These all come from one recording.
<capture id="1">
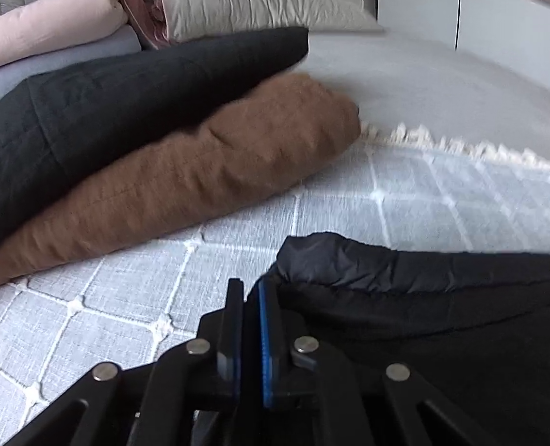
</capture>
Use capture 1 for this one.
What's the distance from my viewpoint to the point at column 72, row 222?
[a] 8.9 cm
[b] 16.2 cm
[b]
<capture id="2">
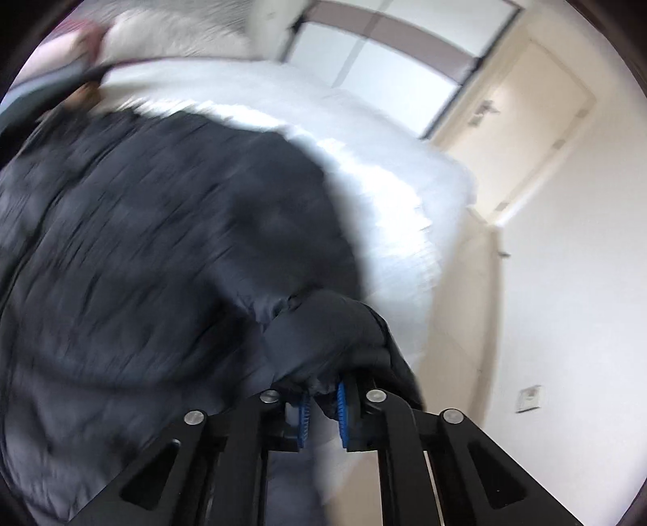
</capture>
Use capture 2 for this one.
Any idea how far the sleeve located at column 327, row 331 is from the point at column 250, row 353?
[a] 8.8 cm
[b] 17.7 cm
[a]
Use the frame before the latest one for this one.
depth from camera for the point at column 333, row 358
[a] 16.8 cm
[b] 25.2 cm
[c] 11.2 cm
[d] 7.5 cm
[d]
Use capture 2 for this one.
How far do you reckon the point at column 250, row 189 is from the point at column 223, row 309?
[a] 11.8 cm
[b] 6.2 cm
[a]
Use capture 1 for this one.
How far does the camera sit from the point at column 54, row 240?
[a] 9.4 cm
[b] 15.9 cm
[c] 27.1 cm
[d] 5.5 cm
[b]
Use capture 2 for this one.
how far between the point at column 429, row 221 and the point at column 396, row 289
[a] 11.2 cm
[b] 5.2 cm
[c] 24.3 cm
[c]
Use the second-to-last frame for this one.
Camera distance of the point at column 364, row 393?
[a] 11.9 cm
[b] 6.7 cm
[b]
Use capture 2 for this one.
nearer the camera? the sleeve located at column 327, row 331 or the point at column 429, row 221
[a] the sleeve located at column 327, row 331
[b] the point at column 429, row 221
[a]
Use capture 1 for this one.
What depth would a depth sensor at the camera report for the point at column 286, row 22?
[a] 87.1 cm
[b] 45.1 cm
[a]
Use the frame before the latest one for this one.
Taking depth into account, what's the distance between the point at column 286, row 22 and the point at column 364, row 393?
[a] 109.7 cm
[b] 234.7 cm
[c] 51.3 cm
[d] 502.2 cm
[a]
